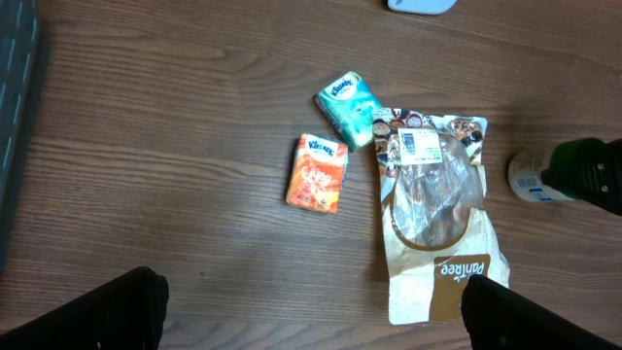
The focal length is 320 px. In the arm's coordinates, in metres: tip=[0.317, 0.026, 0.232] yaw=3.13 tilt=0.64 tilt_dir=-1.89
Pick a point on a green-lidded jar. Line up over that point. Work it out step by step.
Green-lidded jar: pixel (570, 171)
Where the gripper would land: (259, 242)
Error right in the image ≈ 0.307 m
Error up in the image ≈ 0.073 m
Image right, in the arm's axes = (cos(yaw), sin(yaw)) = (cos(3.13), sin(3.13)) = (-1.000, 0.012)
Image up, in the arm's axes = (-sin(yaw), cos(yaw)) = (-0.012, -1.000)
Move = error right × image right + error up × image up = 0.307 × (-1.000, 0.012) + 0.073 × (-0.012, -1.000) = (-0.308, -0.069) m
New position = tip + move = (0.317, 0.026) + (-0.308, -0.069) = (0.009, -0.043) m
Distance to move = √((-0.308)² + (-0.069)²) = 0.316 m
Already lined up (within 0.02 m)? 0.316 ≥ 0.02, so no
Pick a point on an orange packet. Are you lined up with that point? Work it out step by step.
Orange packet: pixel (321, 163)
Where the gripper would land: (259, 242)
Error right in the image ≈ 0.057 m
Error up in the image ≈ 0.079 m
Image right, in the arm's axes = (cos(yaw), sin(yaw)) = (cos(3.13), sin(3.13)) = (-1.000, 0.012)
Image up, in the arm's axes = (-sin(yaw), cos(yaw)) = (-0.012, -1.000)
Move = error right × image right + error up × image up = 0.057 × (-1.000, 0.012) + 0.079 × (-0.012, -1.000) = (-0.058, -0.078) m
New position = tip + move = (0.317, 0.026) + (-0.058, -0.078) = (0.259, -0.052) m
Distance to move = √((-0.058)² + (-0.078)²) = 0.097 m
Lined up (within 0.02 m)? 0.097 ≥ 0.02, so no
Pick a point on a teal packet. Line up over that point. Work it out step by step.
Teal packet: pixel (346, 101)
Where the gripper would land: (259, 242)
Error right in the image ≈ 0.085 m
Error up in the image ≈ 0.148 m
Image right, in the arm's axes = (cos(yaw), sin(yaw)) = (cos(3.13), sin(3.13)) = (-1.000, 0.012)
Image up, in the arm's axes = (-sin(yaw), cos(yaw)) = (-0.012, -1.000)
Move = error right × image right + error up × image up = 0.085 × (-1.000, 0.012) + 0.148 × (-0.012, -1.000) = (-0.087, -0.147) m
New position = tip + move = (0.317, 0.026) + (-0.087, -0.147) = (0.230, -0.121) m
Distance to move = √((-0.087)² + (-0.147)²) = 0.171 m
Already lined up (within 0.02 m)? 0.171 ≥ 0.02, so no
